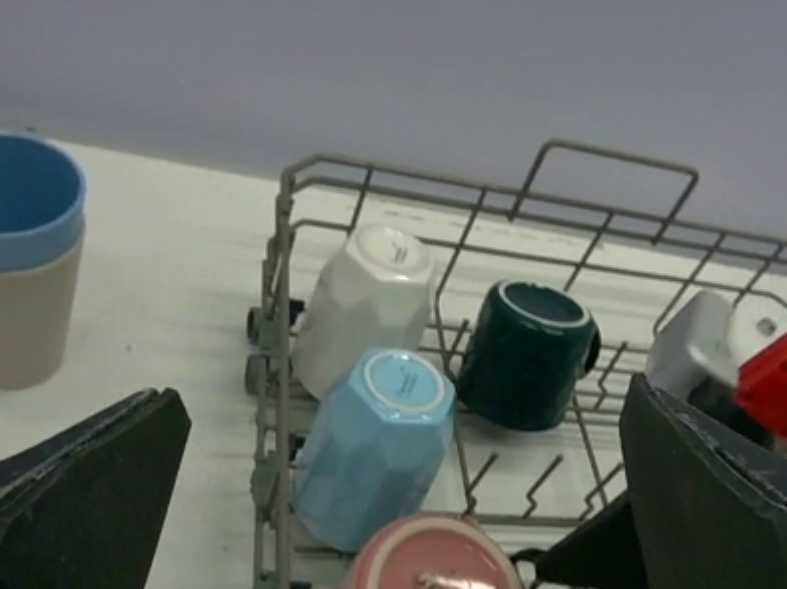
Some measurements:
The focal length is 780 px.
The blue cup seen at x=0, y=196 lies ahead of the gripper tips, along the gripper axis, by 0.281 m.
